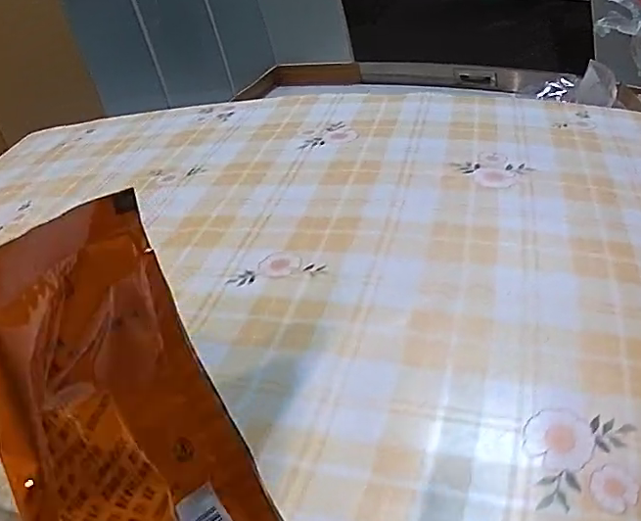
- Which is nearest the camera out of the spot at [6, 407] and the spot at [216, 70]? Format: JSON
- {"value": "spot at [6, 407]"}
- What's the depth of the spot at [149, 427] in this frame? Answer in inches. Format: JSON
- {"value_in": 4.0}
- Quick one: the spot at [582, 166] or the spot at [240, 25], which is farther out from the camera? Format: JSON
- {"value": "spot at [240, 25]"}
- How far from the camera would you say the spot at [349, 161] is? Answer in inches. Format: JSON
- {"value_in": 22.0}
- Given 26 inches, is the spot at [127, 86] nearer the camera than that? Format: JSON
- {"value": false}
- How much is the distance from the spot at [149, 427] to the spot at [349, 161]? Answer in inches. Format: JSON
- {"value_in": 18.8}
